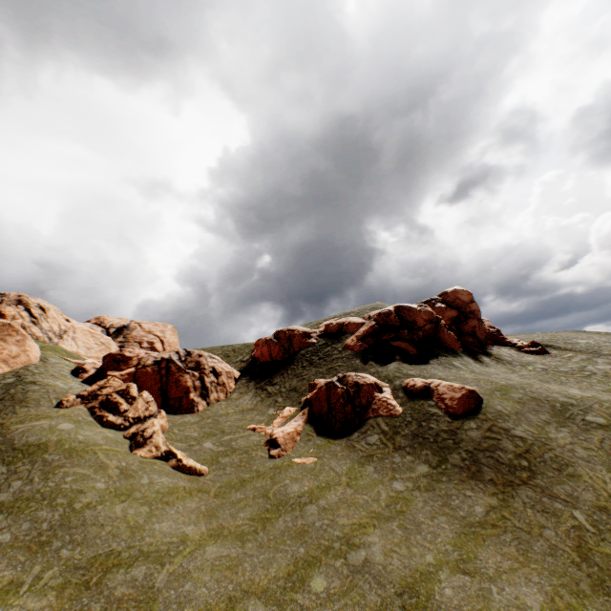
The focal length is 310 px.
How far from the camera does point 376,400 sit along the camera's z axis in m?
22.5

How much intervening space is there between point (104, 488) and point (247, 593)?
8.20m

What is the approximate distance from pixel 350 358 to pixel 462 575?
18.7 metres

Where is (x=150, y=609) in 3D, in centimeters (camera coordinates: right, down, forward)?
(-502, 984, 988)

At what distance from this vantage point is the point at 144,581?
10.7 meters

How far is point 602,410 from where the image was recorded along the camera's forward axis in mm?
19734

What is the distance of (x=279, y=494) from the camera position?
1588 centimetres

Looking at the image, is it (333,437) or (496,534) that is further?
(333,437)

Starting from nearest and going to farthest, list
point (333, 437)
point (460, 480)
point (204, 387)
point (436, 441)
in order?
point (460, 480)
point (436, 441)
point (333, 437)
point (204, 387)

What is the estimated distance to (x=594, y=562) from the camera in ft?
36.3

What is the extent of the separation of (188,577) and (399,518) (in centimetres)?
892

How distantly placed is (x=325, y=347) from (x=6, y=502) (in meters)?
25.4

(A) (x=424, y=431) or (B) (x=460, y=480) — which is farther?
(A) (x=424, y=431)

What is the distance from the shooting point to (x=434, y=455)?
17359 mm

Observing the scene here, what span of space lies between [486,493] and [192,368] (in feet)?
81.6

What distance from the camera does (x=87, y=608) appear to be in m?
9.67

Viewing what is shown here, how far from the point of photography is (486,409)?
63.7ft

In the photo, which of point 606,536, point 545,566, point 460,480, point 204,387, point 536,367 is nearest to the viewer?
point 545,566

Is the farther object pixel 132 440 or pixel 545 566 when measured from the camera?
pixel 132 440

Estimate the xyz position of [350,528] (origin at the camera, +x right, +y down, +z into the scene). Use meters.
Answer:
(1.99, 9.78, 13.41)

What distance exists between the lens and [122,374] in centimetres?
2695

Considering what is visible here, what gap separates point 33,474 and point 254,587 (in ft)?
36.8

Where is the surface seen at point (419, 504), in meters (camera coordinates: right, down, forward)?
(5.43, 9.48, 14.55)
